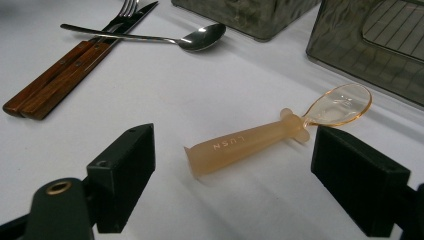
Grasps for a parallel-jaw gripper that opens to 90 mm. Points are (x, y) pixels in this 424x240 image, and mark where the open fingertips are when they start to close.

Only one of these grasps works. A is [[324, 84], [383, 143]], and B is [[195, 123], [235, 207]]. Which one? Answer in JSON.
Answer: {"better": "B", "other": "slips"}

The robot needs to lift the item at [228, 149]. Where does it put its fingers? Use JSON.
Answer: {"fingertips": [[230, 113], [270, 187]]}

